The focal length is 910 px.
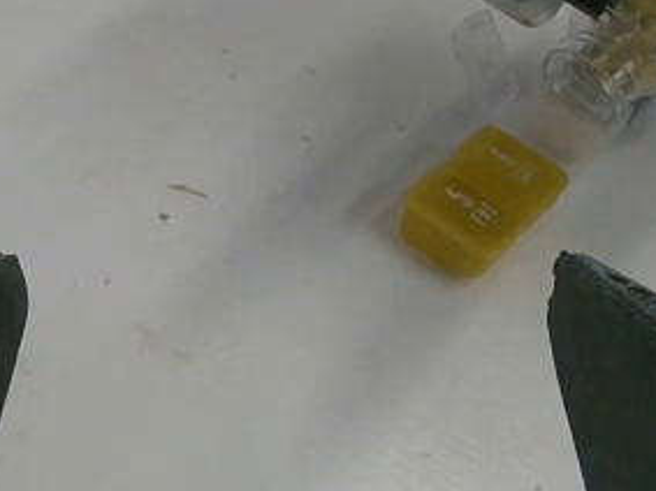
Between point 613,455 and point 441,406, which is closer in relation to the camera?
point 613,455

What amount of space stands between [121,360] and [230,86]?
141 millimetres

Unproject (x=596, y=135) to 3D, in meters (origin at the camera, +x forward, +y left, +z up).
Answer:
(0.395, -0.115, 0.048)

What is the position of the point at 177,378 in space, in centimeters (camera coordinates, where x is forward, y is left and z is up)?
(30.3, 5.0, -4.4)

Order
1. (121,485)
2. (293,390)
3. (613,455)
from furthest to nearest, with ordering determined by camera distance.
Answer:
(293,390) → (121,485) → (613,455)

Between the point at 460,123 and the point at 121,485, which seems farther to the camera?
the point at 460,123

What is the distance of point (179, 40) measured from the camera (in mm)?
405

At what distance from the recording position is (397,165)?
0.377 meters

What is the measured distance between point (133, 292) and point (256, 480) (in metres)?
0.080

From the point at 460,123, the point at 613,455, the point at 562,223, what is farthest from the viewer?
the point at 460,123

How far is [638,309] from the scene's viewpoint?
0.385 feet

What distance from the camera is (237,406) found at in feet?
0.986

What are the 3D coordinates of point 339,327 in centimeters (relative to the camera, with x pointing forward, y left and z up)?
(32.4, -0.4, -2.8)

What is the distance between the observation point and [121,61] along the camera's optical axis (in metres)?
0.392

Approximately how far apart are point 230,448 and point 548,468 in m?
0.102

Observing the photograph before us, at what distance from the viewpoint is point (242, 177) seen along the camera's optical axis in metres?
0.361

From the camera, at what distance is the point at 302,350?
0.317 m

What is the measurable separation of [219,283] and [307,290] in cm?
3.2

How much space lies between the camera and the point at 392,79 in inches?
16.11

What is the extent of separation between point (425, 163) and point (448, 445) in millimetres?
125

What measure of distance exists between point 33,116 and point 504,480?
0.227m

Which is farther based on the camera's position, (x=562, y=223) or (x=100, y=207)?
(x=562, y=223)

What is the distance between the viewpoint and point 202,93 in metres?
0.387
